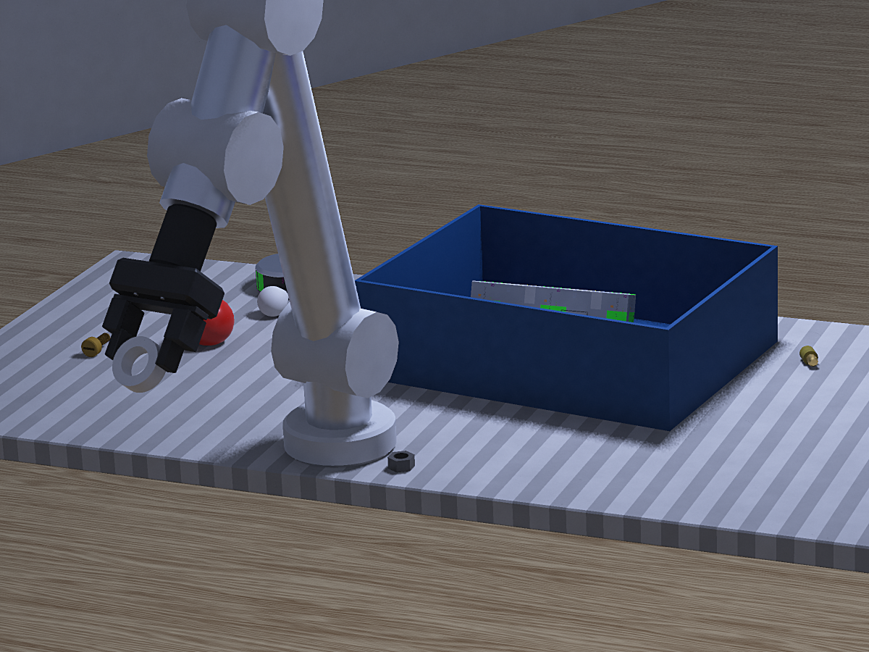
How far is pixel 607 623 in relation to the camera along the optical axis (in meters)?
4.521

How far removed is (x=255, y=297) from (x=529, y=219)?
36.8 centimetres

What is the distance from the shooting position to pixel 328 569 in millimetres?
4739

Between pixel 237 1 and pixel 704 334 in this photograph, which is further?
pixel 704 334

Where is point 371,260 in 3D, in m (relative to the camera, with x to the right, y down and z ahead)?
(-0.128, -0.134, 6.105)

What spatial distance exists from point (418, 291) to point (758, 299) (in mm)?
401

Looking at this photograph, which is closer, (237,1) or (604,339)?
(237,1)

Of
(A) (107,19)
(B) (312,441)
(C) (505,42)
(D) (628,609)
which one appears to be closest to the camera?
(B) (312,441)

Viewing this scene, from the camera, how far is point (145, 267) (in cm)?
300.5

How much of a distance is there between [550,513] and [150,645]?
59.54 inches

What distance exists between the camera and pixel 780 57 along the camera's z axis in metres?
7.392

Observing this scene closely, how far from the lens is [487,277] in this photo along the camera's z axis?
3716mm

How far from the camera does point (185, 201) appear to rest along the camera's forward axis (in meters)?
3.008

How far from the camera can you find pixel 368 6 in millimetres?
7347

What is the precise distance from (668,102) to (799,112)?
0.322 meters

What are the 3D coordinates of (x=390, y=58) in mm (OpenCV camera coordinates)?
(-109, -665, 7431)

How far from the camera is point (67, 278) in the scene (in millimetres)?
6076

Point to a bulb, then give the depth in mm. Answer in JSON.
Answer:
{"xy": [272, 301], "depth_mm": 3673}
